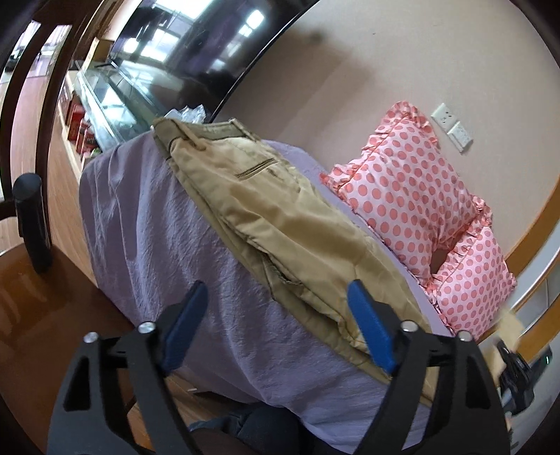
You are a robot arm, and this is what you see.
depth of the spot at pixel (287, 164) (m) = 0.323
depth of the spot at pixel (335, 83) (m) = 0.636
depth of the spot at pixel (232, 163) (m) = 0.206
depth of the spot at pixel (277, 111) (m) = 0.740
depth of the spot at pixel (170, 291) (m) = 0.207
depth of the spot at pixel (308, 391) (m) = 0.222
